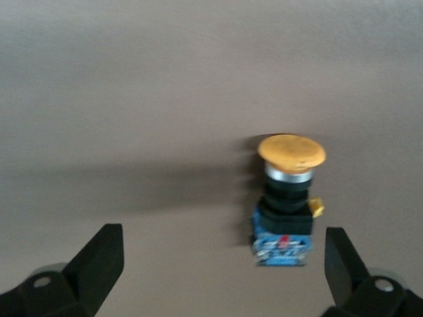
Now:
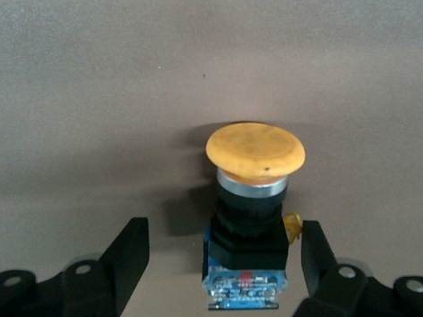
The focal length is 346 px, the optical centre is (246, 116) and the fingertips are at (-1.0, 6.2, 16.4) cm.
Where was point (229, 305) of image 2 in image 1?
[272, 262]
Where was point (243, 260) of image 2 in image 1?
[282, 227]
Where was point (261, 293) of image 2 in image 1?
[294, 253]
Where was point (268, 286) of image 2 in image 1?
[299, 247]
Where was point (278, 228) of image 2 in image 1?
[305, 206]
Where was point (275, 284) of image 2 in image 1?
[304, 246]
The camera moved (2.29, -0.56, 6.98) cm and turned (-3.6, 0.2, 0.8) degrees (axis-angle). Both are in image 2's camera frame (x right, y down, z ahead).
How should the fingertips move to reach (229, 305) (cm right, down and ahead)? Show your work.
Same point in image 1: (272, 262)
Lens distortion: small
With the camera's turn undone = (272, 262) rotated by (3.6, -0.2, -0.8) degrees = (272, 237)
Parallax in y = 237 - 305 = -68 px
Pixels from centre = 237 - 116 = 121 px
Depth = (focal length * move down - pixels from centre * move ahead) / parallax = (346 * (-0.56) - 121 * 6.98) / (-68) = (-193.76 - 844.58) / (-68) = -1038.34 / (-68) = 15.3 cm
Right of the camera: about -0.7 cm
Down from the camera: about 8.5 cm
From the fingertips = (right, down, depth) - fingertips = (-0.7, 8.5, 15.3) - (-1.0, 6.2, 16.4) = (0.3, 2.3, -1.1) cm
Would closing now pinch that exact spot? no
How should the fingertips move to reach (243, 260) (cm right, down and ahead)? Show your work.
Same point in image 1: (282, 227)
Lens distortion: small
With the camera's turn undone = (282, 227) rotated by (3.6, -0.2, -0.8) degrees = (282, 203)
Parallax in y = 203 - 260 = -57 px
Pixels from centre = 203 - 116 = 87 px
Depth = (focal length * move down - pixels from centre * move ahead) / parallax = (346 * (-0.56) - 87 * 6.98) / (-57) = (-193.76 - 607.26) / (-57) = -801.02 / (-57) = 14.1 cm
Right of the camera = (x - centre x) * depth / focal length = (243 - 246) * 14.1 / 346 = -0.1 cm
Down from the camera = (y - centre y) * depth / focal length = (260 - 116) * 14.1 / 346 = 5.9 cm
From the fingertips = (right, down, depth) - fingertips = (-0.1, 5.9, 14.1) - (-1.0, 6.2, 16.4) = (0.9, -0.3, -2.3) cm
Would closing now pinch that exact spot? yes
